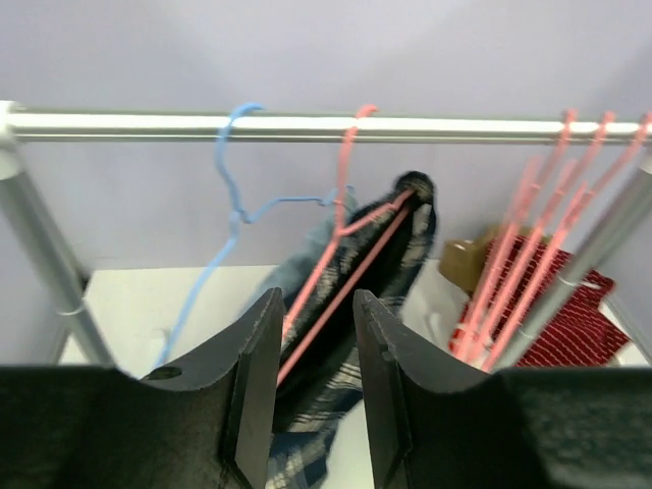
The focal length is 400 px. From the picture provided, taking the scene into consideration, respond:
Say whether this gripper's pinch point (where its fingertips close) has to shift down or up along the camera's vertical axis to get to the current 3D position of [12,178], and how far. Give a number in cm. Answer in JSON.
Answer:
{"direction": "up", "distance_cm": 6.6}

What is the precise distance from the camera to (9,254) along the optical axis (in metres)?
0.616

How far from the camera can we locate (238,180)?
2.275 feet

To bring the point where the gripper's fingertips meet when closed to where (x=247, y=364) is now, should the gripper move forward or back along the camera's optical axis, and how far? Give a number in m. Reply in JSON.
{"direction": "back", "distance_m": 0.065}

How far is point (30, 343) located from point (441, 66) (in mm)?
802

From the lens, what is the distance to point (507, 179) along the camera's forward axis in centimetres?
76.9

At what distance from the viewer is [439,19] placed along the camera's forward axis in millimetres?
537

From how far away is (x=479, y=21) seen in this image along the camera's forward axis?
54.6 cm

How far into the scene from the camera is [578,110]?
2.214ft

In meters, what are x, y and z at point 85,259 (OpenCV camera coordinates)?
(-0.486, 0.022, 0.788)

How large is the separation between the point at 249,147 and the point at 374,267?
1.086ft

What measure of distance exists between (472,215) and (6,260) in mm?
836

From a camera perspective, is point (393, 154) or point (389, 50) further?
point (393, 154)

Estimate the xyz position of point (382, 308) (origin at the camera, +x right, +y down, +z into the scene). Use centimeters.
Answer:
(1.7, 1.8, 12.1)

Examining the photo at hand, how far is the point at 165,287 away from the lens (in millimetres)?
801

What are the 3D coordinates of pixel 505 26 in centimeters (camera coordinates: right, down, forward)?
(25.2, -31.3, 55.6)

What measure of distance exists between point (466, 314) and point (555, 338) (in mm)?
142

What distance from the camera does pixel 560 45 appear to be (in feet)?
1.925

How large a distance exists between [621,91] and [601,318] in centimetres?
38.8

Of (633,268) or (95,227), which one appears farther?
(633,268)

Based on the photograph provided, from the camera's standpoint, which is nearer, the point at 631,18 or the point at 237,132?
the point at 237,132

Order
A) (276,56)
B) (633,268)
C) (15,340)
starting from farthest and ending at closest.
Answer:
(633,268), (15,340), (276,56)

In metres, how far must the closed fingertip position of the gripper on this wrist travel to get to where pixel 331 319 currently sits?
0.262

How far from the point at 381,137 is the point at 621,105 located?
649 millimetres

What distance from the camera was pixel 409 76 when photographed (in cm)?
59.3

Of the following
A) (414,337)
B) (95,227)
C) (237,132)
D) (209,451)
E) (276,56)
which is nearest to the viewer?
(209,451)

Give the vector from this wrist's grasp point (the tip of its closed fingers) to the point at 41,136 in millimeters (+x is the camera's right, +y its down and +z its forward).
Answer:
(-186, -93, 108)
